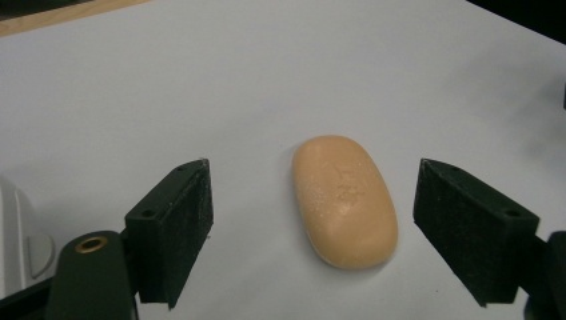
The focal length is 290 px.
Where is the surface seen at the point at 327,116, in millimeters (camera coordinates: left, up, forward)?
(-37, 37, 244)

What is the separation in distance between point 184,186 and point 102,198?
0.466 feet

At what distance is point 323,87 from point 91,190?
0.658ft

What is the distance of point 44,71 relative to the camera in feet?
0.840

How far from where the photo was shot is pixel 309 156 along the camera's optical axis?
19.1 cm

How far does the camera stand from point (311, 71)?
0.280 m

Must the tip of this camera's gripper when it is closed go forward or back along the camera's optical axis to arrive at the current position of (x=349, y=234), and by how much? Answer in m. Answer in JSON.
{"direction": "forward", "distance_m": 0.048}

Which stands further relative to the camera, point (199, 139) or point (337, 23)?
point (337, 23)

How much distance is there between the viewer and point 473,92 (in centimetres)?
27.7

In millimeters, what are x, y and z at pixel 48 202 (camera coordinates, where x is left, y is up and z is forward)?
(150, -27, 183)

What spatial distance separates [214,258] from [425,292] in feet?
0.405

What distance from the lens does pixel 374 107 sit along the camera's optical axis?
10.06 inches

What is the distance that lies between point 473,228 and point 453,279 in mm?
123

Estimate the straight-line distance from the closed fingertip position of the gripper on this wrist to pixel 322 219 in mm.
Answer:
59

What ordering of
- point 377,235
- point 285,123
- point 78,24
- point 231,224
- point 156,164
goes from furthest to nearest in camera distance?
point 78,24
point 285,123
point 156,164
point 231,224
point 377,235

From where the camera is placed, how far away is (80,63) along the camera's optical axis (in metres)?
0.265

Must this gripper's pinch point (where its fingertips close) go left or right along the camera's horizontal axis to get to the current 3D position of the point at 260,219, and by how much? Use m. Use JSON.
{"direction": "left", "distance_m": 0.024}

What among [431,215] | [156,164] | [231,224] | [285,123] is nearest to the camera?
[431,215]

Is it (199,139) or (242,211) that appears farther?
(199,139)

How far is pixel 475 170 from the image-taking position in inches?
8.71

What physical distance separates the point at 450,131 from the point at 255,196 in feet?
0.572

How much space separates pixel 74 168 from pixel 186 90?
105 millimetres

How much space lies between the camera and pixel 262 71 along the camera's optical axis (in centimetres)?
27.5

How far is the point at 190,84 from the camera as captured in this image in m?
0.257

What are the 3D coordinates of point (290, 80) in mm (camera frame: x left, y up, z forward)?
(-7, 74, 269)

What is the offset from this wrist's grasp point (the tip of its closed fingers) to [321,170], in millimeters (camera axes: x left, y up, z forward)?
(-14, 1, 69)
